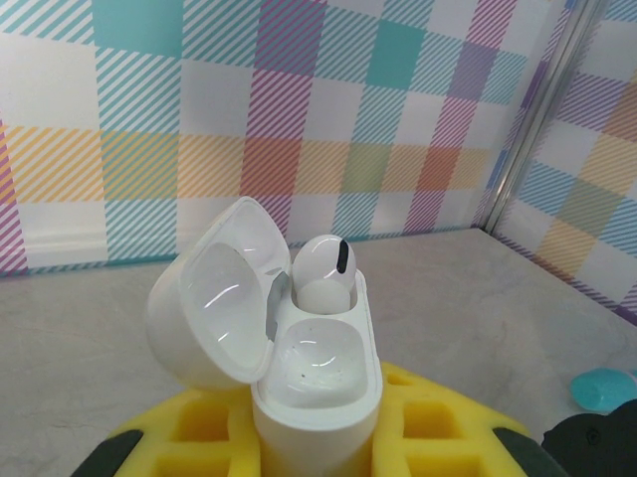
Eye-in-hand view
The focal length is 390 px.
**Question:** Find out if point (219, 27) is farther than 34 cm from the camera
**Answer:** yes

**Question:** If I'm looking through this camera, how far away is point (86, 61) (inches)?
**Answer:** approx. 16.0 in

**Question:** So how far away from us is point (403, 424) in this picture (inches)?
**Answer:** approx. 2.6 in

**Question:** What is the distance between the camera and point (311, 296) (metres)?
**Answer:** approx. 0.085 m

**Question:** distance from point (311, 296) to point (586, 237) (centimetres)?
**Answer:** approx. 84.5 cm

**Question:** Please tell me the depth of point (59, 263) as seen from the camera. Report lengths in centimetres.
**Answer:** approx. 49.0 cm

